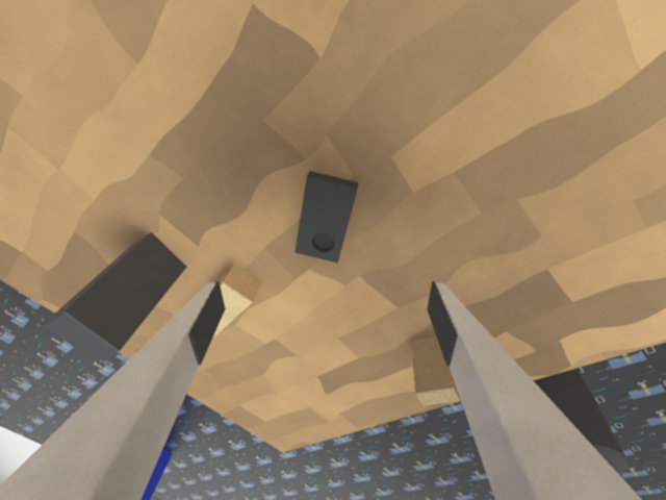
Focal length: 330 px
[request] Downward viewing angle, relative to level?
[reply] Roughly 54°.
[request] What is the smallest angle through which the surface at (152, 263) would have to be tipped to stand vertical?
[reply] Roughly 0°.
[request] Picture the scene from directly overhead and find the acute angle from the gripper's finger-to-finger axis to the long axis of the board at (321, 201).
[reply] Roughly 78°.
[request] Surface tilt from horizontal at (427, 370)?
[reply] Roughly 90°.
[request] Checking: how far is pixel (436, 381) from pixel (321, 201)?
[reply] Roughly 6 in.
